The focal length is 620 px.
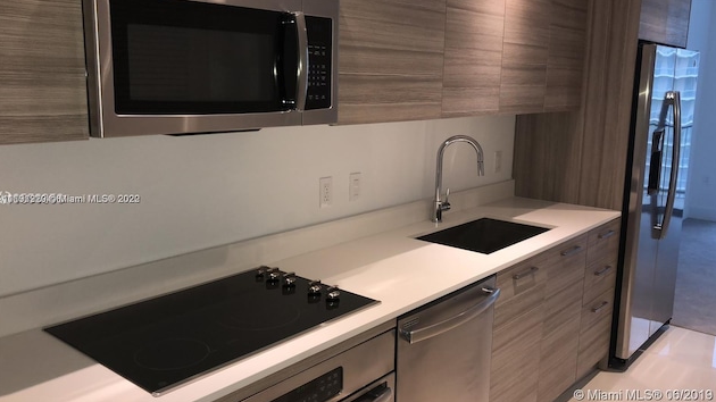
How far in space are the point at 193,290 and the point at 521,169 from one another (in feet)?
6.89

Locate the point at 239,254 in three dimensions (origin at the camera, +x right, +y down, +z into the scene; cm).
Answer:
(-38, 17, 197)

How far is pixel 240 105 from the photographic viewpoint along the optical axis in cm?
146

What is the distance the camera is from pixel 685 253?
5.43 m

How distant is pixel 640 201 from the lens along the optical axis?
302cm

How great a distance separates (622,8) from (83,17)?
2513 millimetres

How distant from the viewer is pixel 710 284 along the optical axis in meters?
4.66

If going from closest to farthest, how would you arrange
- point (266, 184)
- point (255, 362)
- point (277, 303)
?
1. point (255, 362)
2. point (277, 303)
3. point (266, 184)

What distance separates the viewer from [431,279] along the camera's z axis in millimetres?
1942

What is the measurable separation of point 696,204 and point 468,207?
15.6 feet

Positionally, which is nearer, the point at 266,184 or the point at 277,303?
the point at 277,303

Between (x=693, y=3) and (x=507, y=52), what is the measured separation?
410 cm

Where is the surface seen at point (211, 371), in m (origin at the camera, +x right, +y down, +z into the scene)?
(-0.31, 0.36, 1.31)

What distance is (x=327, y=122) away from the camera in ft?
5.58

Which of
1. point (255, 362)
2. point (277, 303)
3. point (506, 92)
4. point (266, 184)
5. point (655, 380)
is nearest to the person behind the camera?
point (255, 362)

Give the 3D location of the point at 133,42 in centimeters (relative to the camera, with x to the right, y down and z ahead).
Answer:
(-45, -32, 123)

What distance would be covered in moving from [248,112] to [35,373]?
73 cm

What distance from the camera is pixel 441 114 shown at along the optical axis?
218cm

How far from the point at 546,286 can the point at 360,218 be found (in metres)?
0.80

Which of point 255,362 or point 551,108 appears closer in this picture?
point 255,362

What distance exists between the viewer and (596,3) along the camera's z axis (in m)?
2.95

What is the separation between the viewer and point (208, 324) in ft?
5.20

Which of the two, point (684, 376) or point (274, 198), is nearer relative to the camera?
point (274, 198)
